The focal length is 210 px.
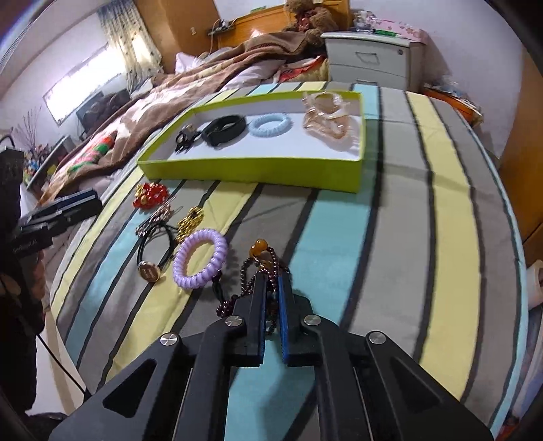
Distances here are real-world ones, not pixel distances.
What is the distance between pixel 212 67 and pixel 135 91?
1701 mm

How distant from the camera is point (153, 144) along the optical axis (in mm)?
262

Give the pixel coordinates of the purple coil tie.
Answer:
(199, 259)

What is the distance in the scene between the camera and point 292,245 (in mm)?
150

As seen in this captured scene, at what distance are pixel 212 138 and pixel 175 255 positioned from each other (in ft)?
0.517

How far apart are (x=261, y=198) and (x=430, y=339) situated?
0.173m

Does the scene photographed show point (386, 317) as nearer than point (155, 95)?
Yes

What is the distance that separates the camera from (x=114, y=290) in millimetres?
163

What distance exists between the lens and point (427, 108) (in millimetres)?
227

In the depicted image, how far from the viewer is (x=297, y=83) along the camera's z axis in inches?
14.06

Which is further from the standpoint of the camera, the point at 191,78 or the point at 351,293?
the point at 191,78

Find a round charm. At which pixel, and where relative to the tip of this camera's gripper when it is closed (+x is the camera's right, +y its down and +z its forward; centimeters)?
[149,271], offset (-10.4, 0.1, 2.4)

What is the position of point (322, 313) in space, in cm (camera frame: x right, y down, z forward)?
(3.2, 5.3, 11.8)

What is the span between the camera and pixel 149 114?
2.041 feet

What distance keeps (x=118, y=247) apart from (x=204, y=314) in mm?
153

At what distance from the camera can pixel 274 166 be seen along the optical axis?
167 mm

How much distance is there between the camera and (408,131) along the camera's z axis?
198 millimetres

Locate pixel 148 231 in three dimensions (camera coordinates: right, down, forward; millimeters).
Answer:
(-127, 4, 192)

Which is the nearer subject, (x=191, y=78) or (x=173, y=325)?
(x=173, y=325)
